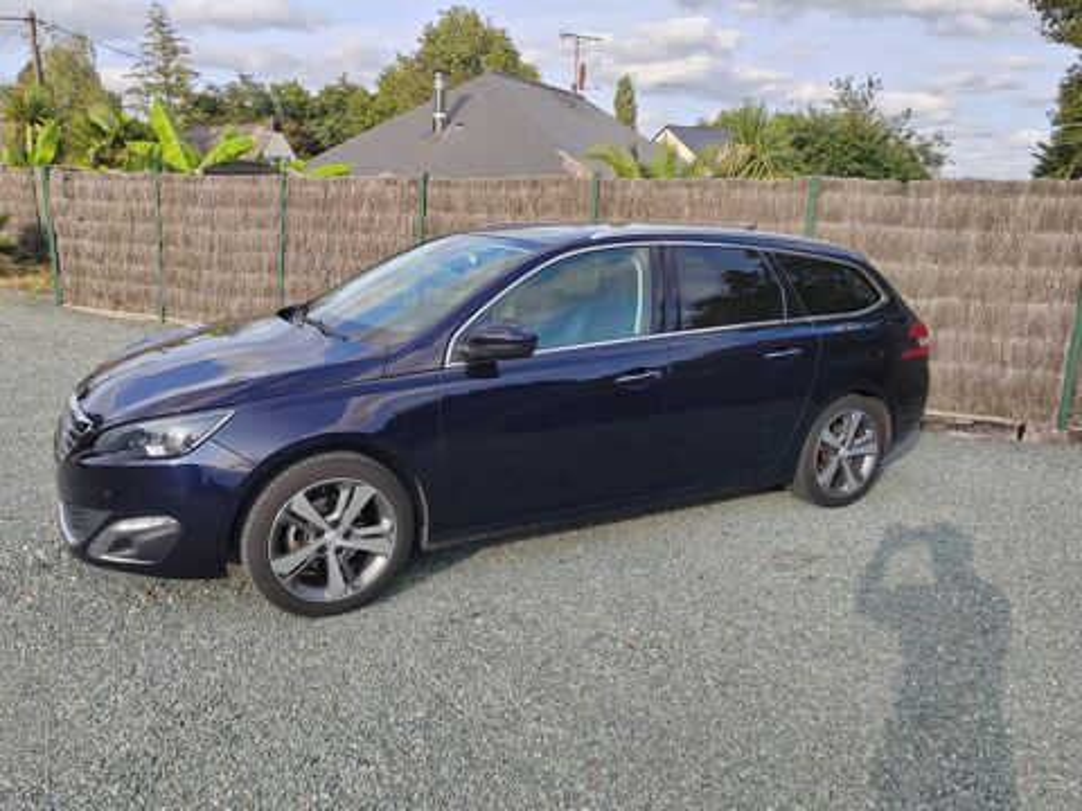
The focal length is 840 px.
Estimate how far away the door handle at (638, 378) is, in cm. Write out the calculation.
Edge pixels: (614, 384), (663, 372)
Physical size: about 21.1 cm
Size in the image = sqrt((663 - 614)^2 + (384 - 372)^2) = 50 px
Distance from the camera = focal length * physical size / size in the image = 840 * 21.1 / 50 = 354.5 cm
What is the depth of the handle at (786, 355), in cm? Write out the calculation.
Edge pixels: (763, 357), (803, 351)
Physical size: about 19.0 cm
Size in the image = sqrt((803 - 763)^2 + (357 - 351)^2) = 40 px
Distance from the camera = focal length * physical size / size in the image = 840 * 19.0 / 40 = 399.0 cm
